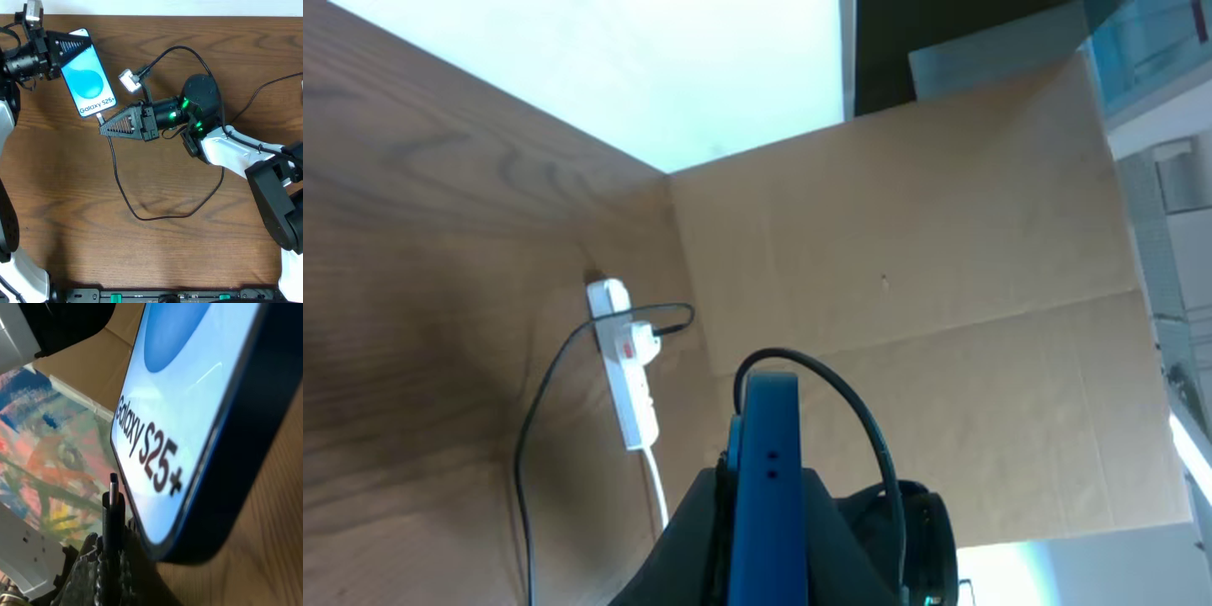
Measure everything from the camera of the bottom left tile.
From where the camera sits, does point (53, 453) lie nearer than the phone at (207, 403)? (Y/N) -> N
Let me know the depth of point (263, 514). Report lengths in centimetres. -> Somewhere near 34.8 centimetres.
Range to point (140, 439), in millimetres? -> It's roughly 63 millimetres from the lens.
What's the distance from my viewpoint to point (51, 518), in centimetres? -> Depth: 119.4 centimetres.
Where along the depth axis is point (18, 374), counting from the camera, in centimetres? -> About 76.7 centimetres.
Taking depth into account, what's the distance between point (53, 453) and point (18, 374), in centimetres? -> ~31.1 centimetres
